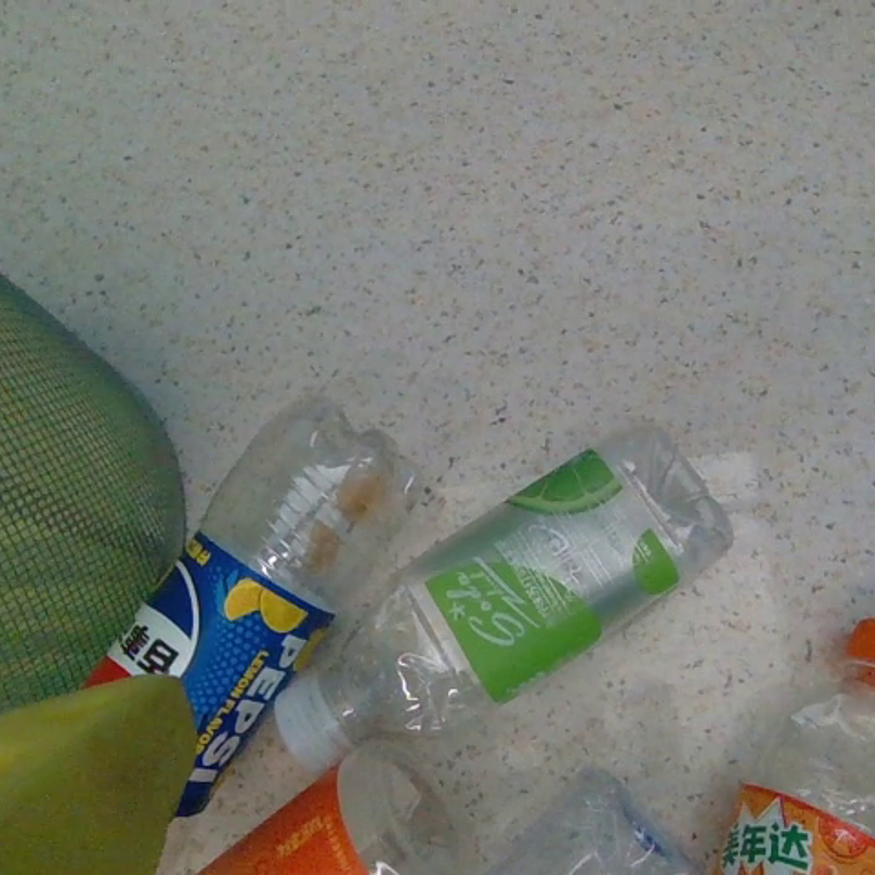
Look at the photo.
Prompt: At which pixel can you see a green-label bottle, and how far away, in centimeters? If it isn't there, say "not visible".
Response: (529, 604), 22 centimetres

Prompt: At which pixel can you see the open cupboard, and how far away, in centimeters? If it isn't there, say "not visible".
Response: not visible

